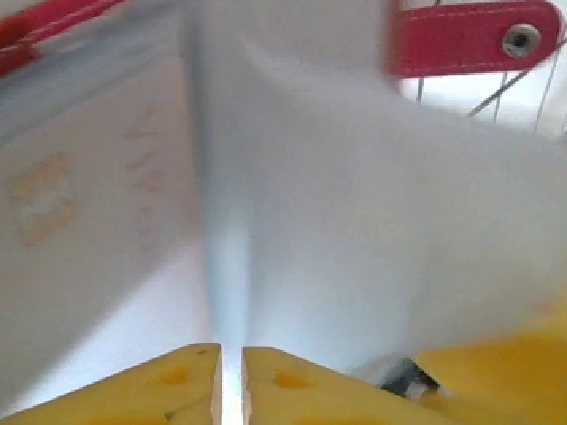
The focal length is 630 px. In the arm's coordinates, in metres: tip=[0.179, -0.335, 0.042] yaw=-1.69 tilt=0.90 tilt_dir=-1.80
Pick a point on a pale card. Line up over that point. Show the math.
Pale card: pixel (21, 222)
Going straight down, the gripper lands at: (123, 302)
Gap right in the picture ≈ -0.014 m
Gap up in the picture ≈ 0.025 m
Picture right, in the arm's axes = (cos(yaw), sin(yaw)) = (cos(-1.69), sin(-1.69)) = (-0.119, -0.993)
Picture up, in the arm's axes = (-sin(yaw), cos(yaw)) = (0.993, -0.119)
Move = gap right × picture right + gap up × picture up = -0.014 × (-0.119, -0.993) + 0.025 × (0.993, -0.119) = (0.026, 0.011) m
Target = tip + move = (0.179, -0.335) + (0.026, 0.011) = (0.205, -0.324) m
Length of the move = √(0.026² + 0.011²) = 0.028 m
Lined up already (within 0.02 m)? 0.028 ≥ 0.02, so no
